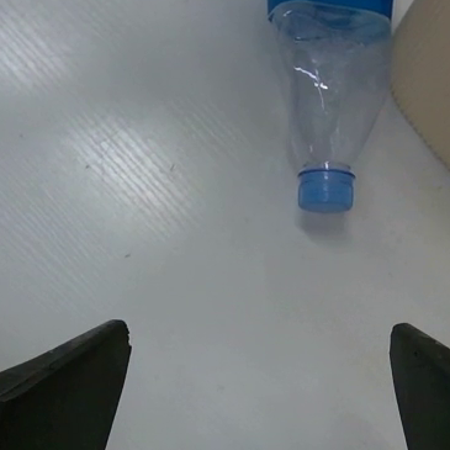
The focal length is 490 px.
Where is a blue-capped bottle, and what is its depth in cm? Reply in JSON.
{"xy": [326, 65], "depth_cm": 27.5}
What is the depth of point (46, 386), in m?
0.097
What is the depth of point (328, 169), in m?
0.277
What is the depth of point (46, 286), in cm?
29.0
